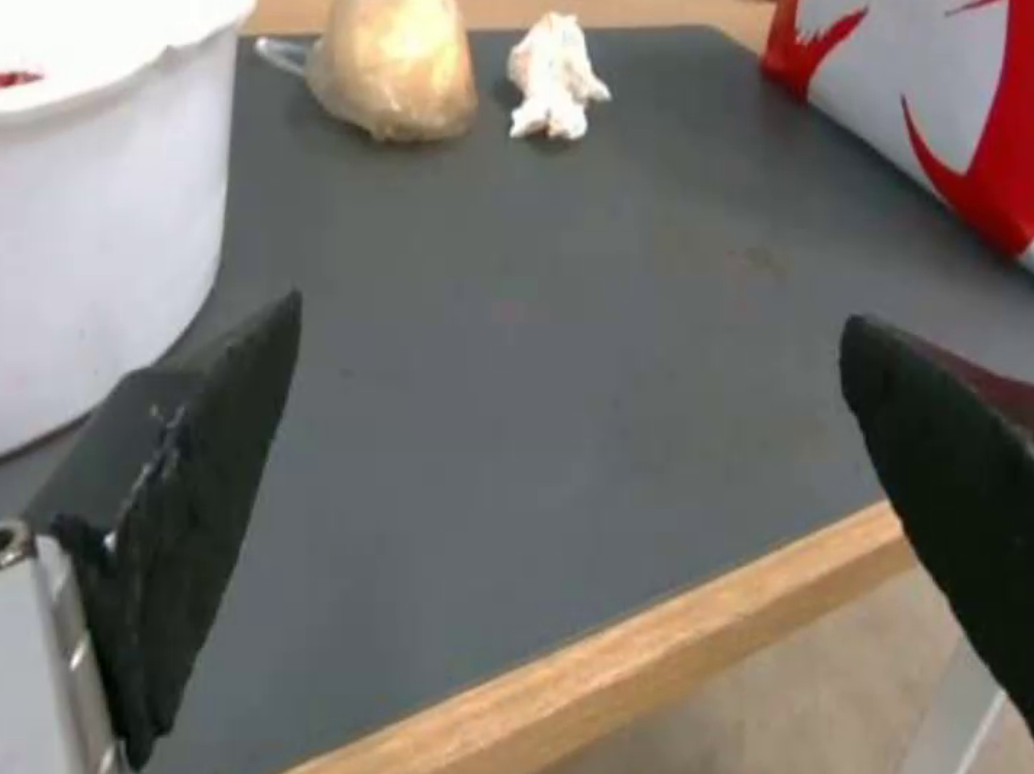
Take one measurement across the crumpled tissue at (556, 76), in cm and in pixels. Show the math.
True size ~ 5.4 cm
Edges: (508, 79), (597, 75)
Size in pixels = sqrt((597 - 508)**2 + (79 - 75)**2) = 89 px
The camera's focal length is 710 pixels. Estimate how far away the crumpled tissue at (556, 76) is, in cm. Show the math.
Distance = focal length * true size / size in pixels = 710 * 5.4 / 89 = 43.1 cm
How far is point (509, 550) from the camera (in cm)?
21.9
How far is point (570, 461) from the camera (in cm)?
24.9
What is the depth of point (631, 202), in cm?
38.4
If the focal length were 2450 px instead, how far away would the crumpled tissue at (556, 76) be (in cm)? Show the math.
Distance = focal length * true size / size in pixels = 2450 * 5.4 / 89 = 148.7 cm
